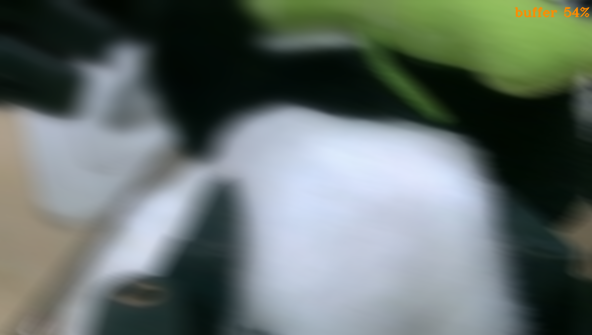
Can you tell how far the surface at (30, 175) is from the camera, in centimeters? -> 36.9 cm.
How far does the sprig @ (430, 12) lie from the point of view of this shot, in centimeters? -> 7.1 cm.
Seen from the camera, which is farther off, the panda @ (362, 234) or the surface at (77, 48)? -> The surface at (77, 48).
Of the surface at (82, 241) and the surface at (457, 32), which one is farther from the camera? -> The surface at (82, 241).
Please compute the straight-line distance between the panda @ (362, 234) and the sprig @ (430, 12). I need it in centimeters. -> 3.4 cm.
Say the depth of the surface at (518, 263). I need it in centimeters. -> 7.4 cm.
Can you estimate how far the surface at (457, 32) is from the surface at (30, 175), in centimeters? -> 37.4 cm.
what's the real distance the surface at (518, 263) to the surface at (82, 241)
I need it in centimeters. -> 31.1 cm.
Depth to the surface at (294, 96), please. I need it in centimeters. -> 9.8 cm.
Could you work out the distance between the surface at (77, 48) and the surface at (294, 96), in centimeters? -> 18.7 cm.
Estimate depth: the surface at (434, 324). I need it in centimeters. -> 7.3 cm.
